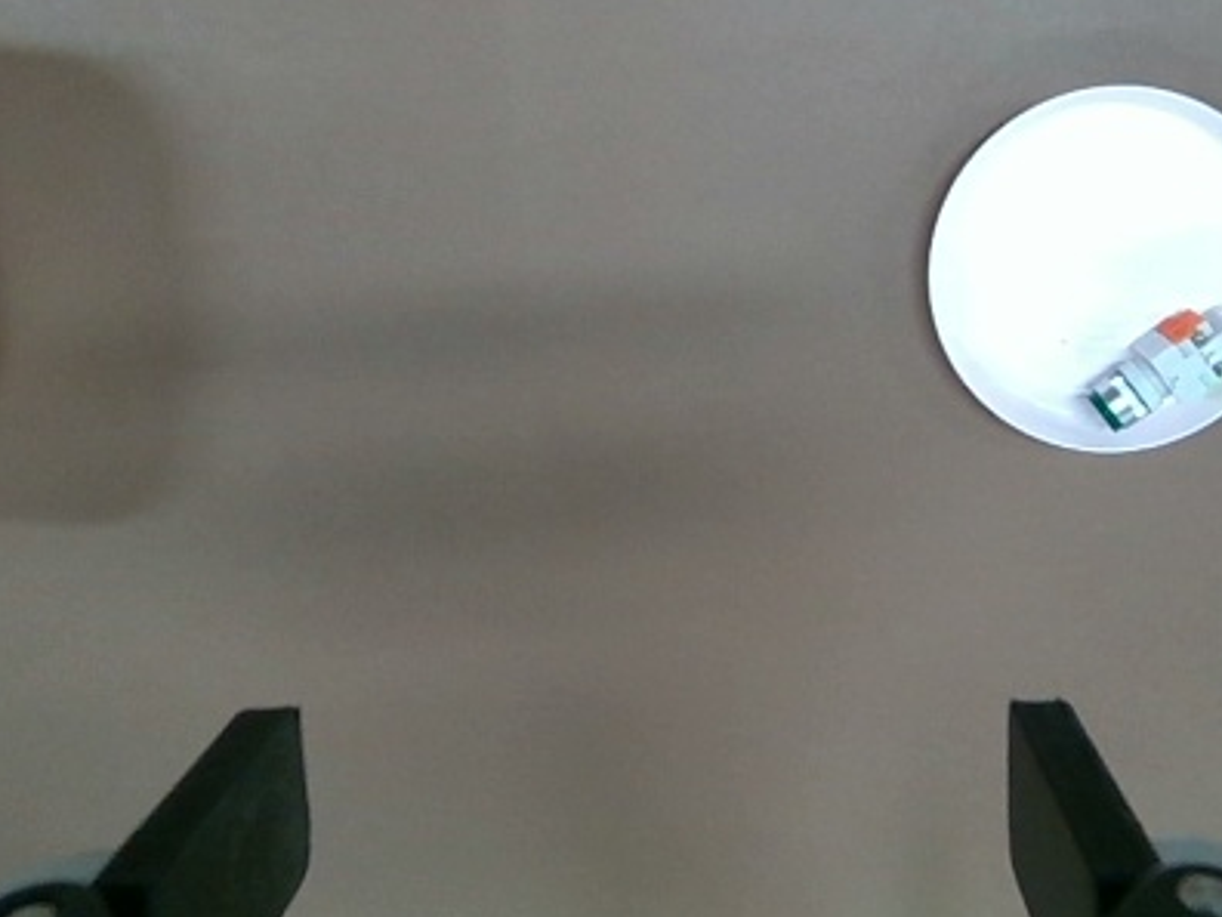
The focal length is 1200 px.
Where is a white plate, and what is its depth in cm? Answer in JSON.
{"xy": [1121, 208], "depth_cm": 59.9}
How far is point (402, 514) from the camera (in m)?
0.650
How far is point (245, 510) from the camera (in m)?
0.654
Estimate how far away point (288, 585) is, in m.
0.660
